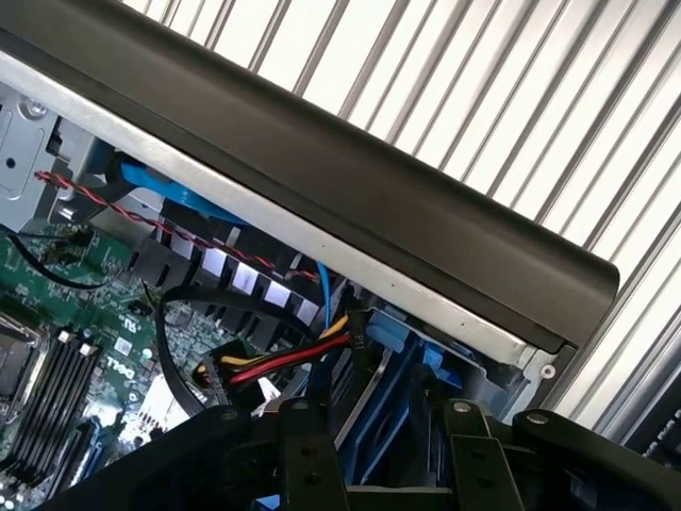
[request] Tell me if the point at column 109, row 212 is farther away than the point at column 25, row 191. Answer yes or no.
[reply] yes
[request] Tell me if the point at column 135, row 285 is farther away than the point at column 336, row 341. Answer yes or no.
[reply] yes
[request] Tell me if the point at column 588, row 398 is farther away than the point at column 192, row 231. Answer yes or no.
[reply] yes
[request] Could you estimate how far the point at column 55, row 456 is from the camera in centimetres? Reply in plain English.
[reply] The depth of the point at column 55, row 456 is 35.6 centimetres.
